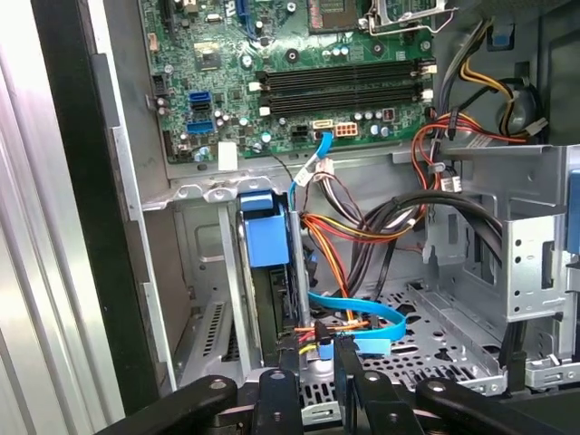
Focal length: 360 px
[request] Looking at this photo, would you say the spot at pixel (503, 231) is nearer to the camera than the spot at pixel (511, 159)? Return JSON.
[reply] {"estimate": true}
[request] For the spot at pixel (435, 35) and the spot at pixel (67, 81), whose distance to the camera is larger? Return JSON.
[reply] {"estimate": "spot at pixel (435, 35)"}
[request] Along the viewing direction, how far away is the spot at pixel (279, 250) in inches? Return JSON.
[reply] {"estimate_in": 7.6}
[request] Let me know the depth of the spot at pixel (540, 169). Use inches. Return JSON.
[reply] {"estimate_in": 8.4}
[request] What distance is there between the spot at pixel (435, 35) and the spot at pixel (503, 231) in inches? Return JSON.
[reply] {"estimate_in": 8.6}
[request] How far is the spot at pixel (540, 169) away from the spot at pixel (491, 382) in inches? Return JSON.
[reply] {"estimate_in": 5.1}
[request] Say the depth of the spot at pixel (491, 382). Use inches. Return JSON.
[reply] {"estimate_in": 8.2}
[request] Give me the direct distance from the spot at pixel (67, 81) to the spot at pixel (511, 159). Use inches. Return JSON.
[reply] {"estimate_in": 10.2}
